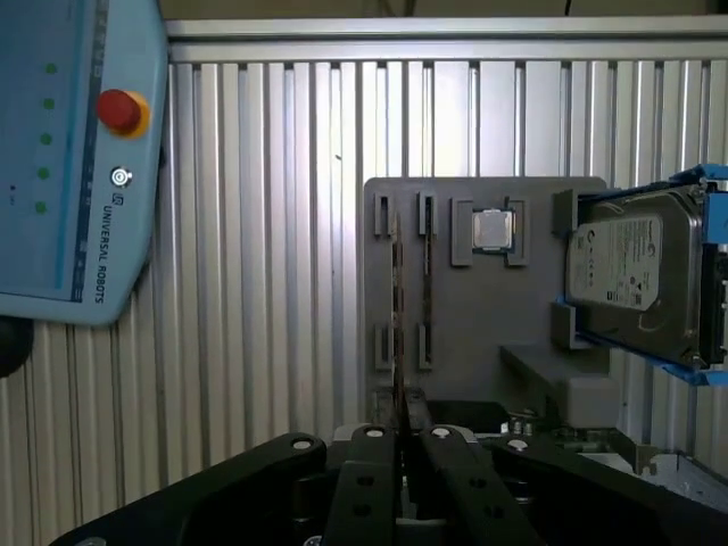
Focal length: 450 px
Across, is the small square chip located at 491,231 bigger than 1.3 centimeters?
Yes.
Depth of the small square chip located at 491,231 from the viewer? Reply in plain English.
Seen from the camera, the small square chip located at 491,231 lies at a depth of 37.4 centimeters.
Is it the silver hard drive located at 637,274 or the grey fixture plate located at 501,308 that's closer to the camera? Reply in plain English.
Of the silver hard drive located at 637,274 and the grey fixture plate located at 501,308, the shallower in depth is the silver hard drive.
